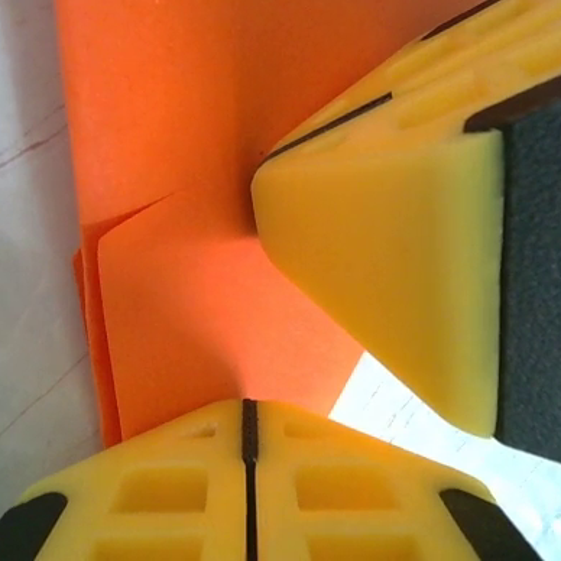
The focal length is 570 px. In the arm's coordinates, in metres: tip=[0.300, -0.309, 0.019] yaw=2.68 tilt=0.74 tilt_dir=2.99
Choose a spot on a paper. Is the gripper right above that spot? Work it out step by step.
Paper: pixel (226, 57)
Going straight down, the gripper lands at: (240, 424)
Gap right in the image ≈ -0.003 m
Gap up in the image ≈ 0.059 m
Image right, in the arm's axes = (cos(yaw), sin(yaw)) = (cos(2.68), sin(2.68)) = (-0.895, 0.445)
Image up, in the arm's axes = (-sin(yaw), cos(yaw)) = (-0.445, -0.895)
Move = gap right × image right + gap up × image up = -0.003 × (-0.895, 0.445) + 0.059 × (-0.445, -0.895) = (-0.024, -0.054) m
Goal = tip + move = (0.300, -0.309) + (-0.024, -0.054) = (0.276, -0.363) m
Length of the move = √((-0.024)² + (-0.054)²) = 0.059 m
Lined up (within 0.02 m)? 0.059 ≥ 0.02, so no
